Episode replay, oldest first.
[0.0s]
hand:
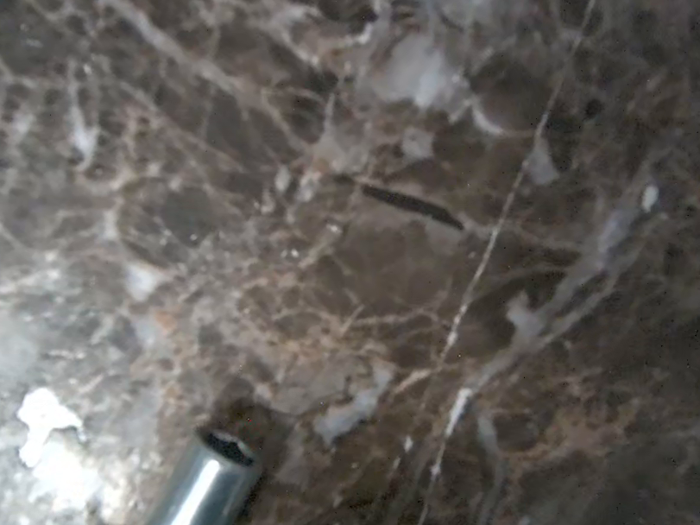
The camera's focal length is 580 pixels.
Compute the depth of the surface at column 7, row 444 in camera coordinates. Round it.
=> 9 centimeters
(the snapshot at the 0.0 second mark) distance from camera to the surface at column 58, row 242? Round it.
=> 9 centimeters
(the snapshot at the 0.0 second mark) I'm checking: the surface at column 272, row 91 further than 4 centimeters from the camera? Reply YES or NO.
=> YES
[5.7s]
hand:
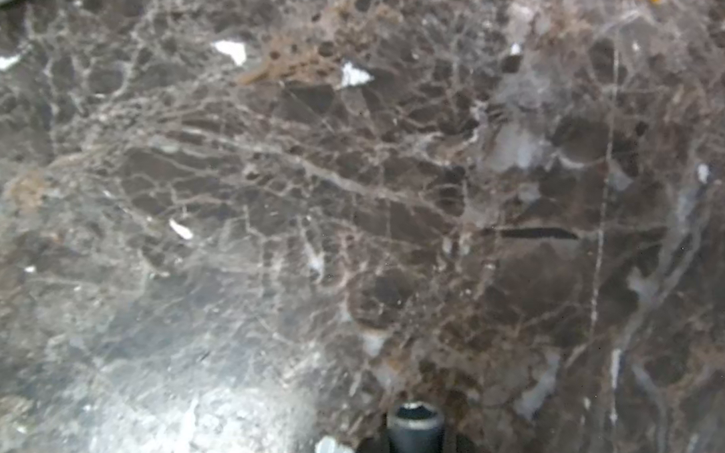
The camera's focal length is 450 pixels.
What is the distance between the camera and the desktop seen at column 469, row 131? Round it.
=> 10 centimeters
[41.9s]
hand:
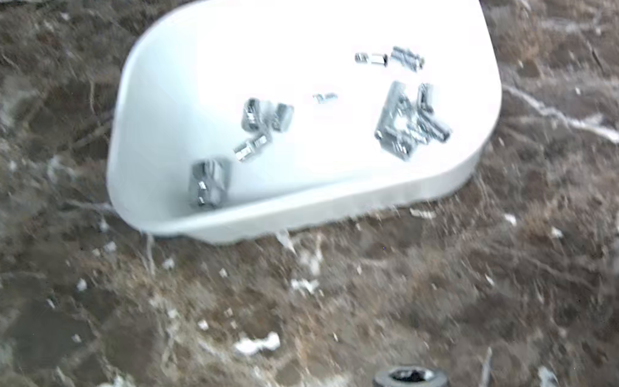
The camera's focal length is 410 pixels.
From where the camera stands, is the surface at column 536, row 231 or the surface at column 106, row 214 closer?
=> the surface at column 536, row 231
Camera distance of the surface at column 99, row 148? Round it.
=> 40 centimeters
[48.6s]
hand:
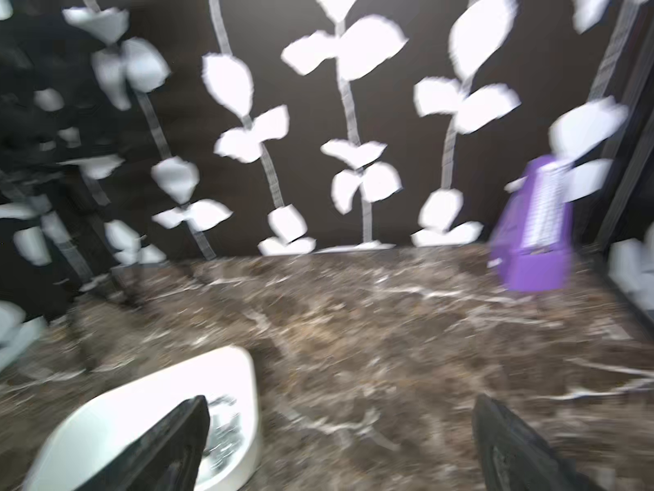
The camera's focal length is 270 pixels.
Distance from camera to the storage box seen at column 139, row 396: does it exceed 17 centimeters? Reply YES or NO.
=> YES
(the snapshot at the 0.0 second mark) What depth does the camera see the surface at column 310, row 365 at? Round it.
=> 9 centimeters
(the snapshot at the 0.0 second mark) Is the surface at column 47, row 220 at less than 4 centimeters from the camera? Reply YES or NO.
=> NO
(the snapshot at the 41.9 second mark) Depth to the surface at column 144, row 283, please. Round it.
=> 33 centimeters
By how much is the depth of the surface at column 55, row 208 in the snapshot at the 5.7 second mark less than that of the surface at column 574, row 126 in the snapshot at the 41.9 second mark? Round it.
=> 14 centimeters
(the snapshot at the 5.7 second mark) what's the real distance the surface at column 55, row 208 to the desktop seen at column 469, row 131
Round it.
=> 10 centimeters
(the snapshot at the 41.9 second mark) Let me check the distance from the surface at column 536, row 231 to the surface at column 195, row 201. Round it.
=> 24 centimeters
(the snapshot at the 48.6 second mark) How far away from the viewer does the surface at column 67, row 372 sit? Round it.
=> 51 centimeters
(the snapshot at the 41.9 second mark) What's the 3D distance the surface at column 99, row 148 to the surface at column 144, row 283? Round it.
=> 13 centimeters
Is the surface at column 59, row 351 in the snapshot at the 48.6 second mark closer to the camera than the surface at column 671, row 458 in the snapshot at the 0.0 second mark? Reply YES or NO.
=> NO
